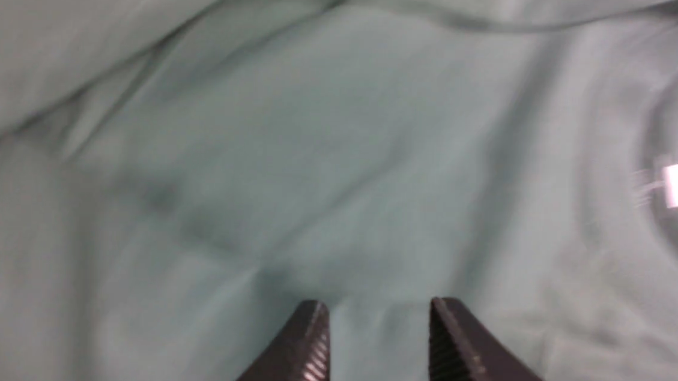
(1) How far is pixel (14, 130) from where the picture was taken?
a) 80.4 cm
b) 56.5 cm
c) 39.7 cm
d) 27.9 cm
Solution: d) 27.9 cm
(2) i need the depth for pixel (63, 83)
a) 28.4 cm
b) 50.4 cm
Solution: a) 28.4 cm
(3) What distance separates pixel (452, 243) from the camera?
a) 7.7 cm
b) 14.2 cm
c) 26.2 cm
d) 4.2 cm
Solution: c) 26.2 cm
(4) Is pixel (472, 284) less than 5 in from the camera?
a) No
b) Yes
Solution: a) No
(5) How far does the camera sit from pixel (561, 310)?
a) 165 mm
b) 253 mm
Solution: b) 253 mm
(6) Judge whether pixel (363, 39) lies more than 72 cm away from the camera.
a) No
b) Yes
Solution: a) No
